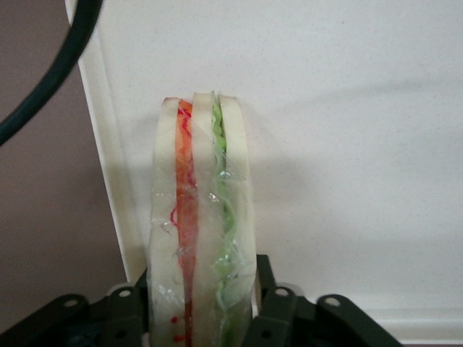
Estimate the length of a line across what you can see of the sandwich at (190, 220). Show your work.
Real span ≈ 4.6 cm
Endpoints: (151, 220), (252, 220)
Span in pixels = 252 - 151 = 101 px
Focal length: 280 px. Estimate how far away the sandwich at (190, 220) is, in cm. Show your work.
Distance from the camera = focal length * real span / span in pixels = 280 * 4.6 / 101 = 12.8 cm
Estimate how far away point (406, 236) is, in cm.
18.0
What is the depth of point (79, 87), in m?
0.183
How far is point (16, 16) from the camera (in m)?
0.177
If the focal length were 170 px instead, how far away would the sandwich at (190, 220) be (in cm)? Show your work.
Distance from the camera = focal length * real span / span in pixels = 170 * 4.6 / 101 = 7.7 cm
